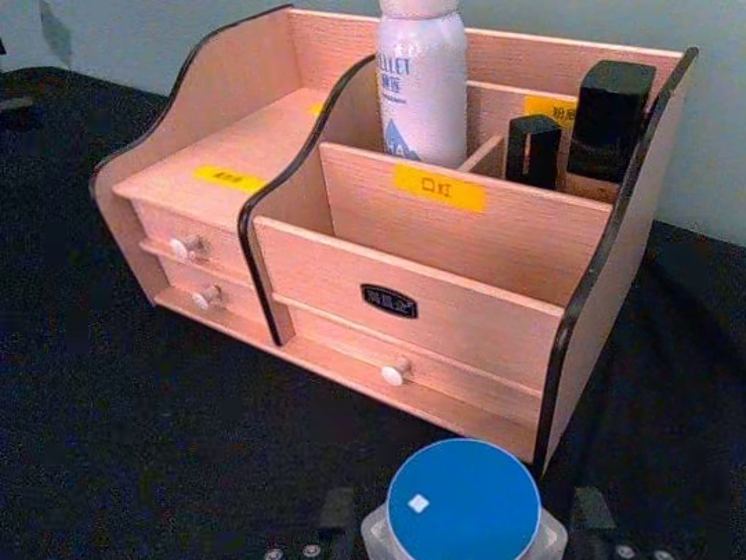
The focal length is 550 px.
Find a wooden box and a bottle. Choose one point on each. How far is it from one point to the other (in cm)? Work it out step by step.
Wooden box: at (459, 293), depth ≈ 22.5 cm
Bottle: at (422, 35), depth ≈ 24.2 cm
Difference in the image plane ≈ 11.8 cm
Depth difference = 24.2 − 22.5 = 1.7 cm
Straight-line distance = √(difference in the image plane² + depth difference²) = √(11.8² + 1.7²) = 11.9 cm
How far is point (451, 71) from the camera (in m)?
0.256
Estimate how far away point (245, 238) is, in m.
0.267
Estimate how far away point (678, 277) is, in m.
0.350
